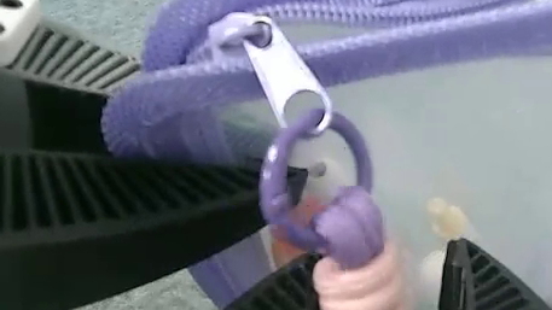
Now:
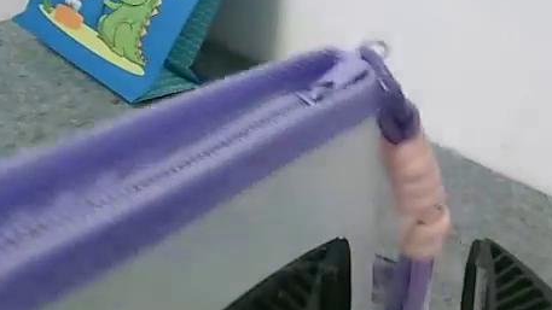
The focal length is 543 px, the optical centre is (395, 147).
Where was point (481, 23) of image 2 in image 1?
out of view
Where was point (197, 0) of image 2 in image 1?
out of view
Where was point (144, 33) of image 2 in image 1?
out of view
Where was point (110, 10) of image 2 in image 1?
out of view
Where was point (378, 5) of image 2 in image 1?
out of view
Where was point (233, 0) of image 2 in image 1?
out of view
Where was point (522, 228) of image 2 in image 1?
out of view
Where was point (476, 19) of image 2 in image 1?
out of view
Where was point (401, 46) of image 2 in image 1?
out of view
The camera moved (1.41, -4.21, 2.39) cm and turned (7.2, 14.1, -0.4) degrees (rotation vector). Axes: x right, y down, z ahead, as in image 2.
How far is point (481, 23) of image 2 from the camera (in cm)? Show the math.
Same point in image 1: out of view, so can't triangulate
Estimated depth ≈ 45.5 cm
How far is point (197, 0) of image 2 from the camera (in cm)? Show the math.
Same point in image 1: out of view, so can't triangulate
Estimated depth ≈ 48.0 cm
